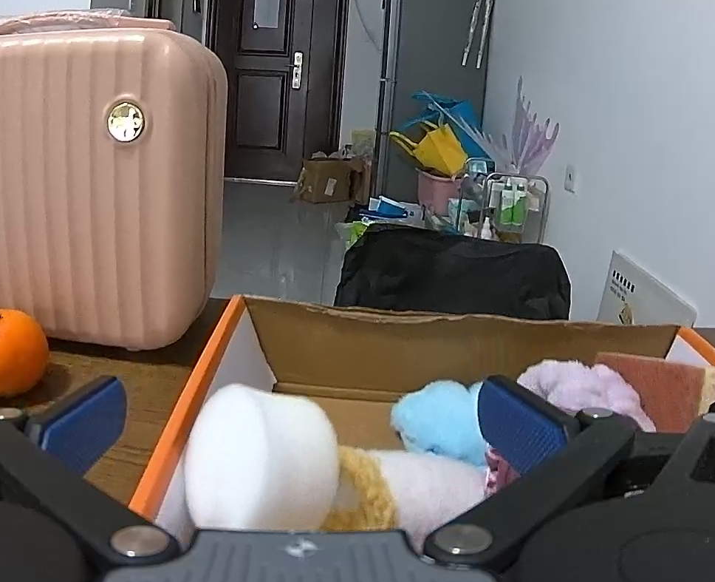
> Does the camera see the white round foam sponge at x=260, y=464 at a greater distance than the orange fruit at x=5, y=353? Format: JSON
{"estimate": false}
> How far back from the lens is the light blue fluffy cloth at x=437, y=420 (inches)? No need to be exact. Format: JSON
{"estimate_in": 12}
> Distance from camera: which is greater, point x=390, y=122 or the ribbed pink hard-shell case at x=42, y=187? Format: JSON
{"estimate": "point x=390, y=122"}
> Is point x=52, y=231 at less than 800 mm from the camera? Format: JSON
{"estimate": true}
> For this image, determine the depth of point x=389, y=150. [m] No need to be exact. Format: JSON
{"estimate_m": 2.86}
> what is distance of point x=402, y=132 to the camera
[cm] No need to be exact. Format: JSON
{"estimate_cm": 267}
